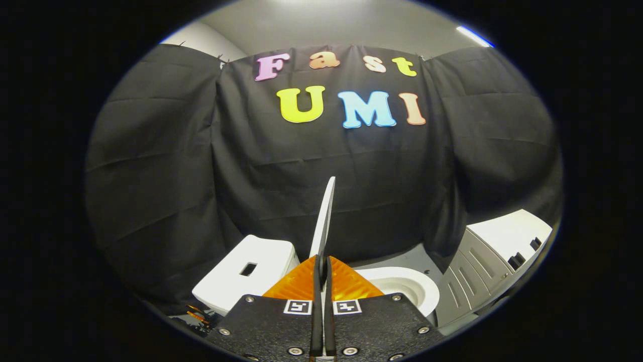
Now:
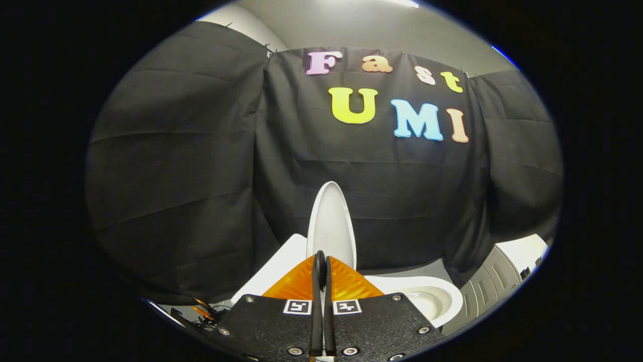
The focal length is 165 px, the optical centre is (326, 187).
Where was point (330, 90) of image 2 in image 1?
[278, 93]
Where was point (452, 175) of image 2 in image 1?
[413, 159]
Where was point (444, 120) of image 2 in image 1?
[397, 106]
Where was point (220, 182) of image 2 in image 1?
[187, 196]
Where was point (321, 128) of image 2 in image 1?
[272, 131]
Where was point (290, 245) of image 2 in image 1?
[241, 245]
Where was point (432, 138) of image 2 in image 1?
[384, 124]
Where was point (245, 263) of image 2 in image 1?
hidden
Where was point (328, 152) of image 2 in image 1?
[281, 153]
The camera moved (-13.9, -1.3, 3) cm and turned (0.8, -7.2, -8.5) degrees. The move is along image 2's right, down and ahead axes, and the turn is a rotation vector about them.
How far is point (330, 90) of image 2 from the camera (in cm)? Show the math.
In image 1: (278, 93)
Lens distortion: too large to triangulate
Depth by eye: about 98.7 cm
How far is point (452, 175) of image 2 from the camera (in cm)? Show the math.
In image 1: (413, 159)
Lens distortion: too large to triangulate
Depth by eye: about 95.4 cm
